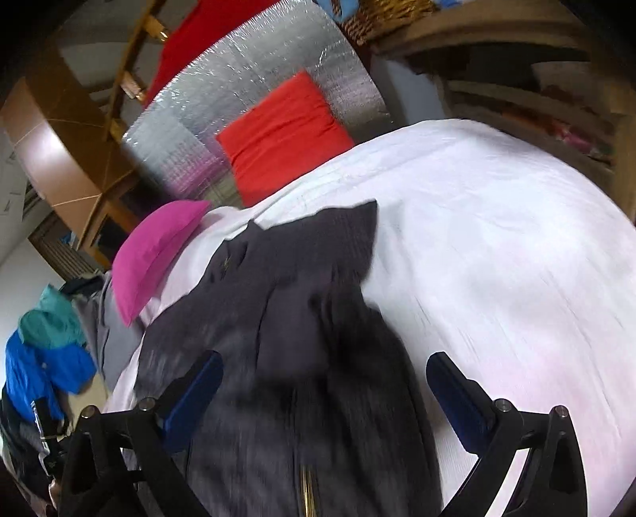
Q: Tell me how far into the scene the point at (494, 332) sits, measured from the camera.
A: 157 mm.
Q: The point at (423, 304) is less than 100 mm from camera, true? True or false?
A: False.
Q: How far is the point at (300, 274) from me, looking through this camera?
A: 250 mm.
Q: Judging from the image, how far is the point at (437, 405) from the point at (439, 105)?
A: 1035 mm.
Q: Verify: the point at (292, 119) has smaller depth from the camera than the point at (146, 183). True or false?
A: True.
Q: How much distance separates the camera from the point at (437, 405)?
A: 150 mm.
